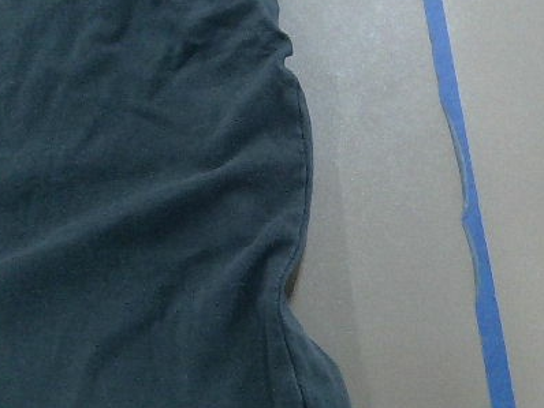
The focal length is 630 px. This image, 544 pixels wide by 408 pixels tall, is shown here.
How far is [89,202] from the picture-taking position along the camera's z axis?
0.307 metres

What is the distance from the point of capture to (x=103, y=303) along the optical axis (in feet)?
0.937

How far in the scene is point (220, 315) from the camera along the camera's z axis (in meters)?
0.275

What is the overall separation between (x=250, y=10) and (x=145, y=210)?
0.389 ft

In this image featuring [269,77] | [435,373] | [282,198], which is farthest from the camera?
[269,77]

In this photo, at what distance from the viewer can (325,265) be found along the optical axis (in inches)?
11.48

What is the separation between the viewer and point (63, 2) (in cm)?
35.8

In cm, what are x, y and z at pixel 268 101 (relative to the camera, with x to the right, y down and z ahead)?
(-0.2, -5.0, 31.4)

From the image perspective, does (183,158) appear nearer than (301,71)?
Yes

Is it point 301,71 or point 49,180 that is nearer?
point 49,180

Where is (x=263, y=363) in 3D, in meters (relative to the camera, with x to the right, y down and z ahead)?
(-0.004, 0.068, 0.267)

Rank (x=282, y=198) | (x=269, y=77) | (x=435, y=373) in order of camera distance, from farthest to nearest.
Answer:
(x=269, y=77) → (x=282, y=198) → (x=435, y=373)

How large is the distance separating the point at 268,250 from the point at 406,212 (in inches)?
2.74

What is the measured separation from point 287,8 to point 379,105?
0.255 ft

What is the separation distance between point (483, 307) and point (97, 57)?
0.233m

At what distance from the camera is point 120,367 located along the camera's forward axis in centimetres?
27.4

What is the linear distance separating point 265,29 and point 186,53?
0.143 feet

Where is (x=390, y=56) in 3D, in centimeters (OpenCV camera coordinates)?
(6.1, -7.6, 33.6)

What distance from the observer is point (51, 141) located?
0.323m

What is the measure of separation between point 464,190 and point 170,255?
0.465ft

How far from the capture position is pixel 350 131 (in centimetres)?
31.9

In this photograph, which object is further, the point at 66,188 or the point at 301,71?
the point at 301,71

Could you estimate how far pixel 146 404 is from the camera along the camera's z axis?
0.267m
